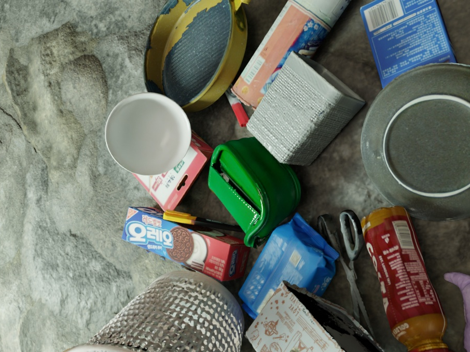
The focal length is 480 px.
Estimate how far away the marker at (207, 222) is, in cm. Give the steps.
Opposite edges: (163, 214), (243, 230)
Real size across the view: about 11.9 cm
Apparent size = sqrt((243 - 163)^2 + (230 - 214)^2) = 82 px
Distance = focal length * real size / apparent size = 480 * 11.9 / 82 = 69.7 cm
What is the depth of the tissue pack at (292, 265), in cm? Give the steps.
Opposite edges: (246, 312), (322, 236)
Real size across the view: about 13.9 cm
Apparent size = sqrt((322 - 246)^2 + (312 - 236)^2) = 107 px
Distance = focal length * real size / apparent size = 480 * 13.9 / 107 = 62.4 cm
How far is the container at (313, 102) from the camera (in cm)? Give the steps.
Opposite edges: (331, 73), (267, 150)
Real size across the view: about 12.7 cm
Apparent size = sqrt((331 - 267)^2 + (150 - 73)^2) = 100 px
Distance = focal length * real size / apparent size = 480 * 12.7 / 100 = 61.0 cm
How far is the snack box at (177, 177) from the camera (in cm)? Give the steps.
Opposite edges: (150, 195), (208, 145)
Real size across the view: about 12.1 cm
Apparent size = sqrt((208 - 150)^2 + (195 - 145)^2) = 77 px
Distance = focal length * real size / apparent size = 480 * 12.1 / 77 = 75.4 cm
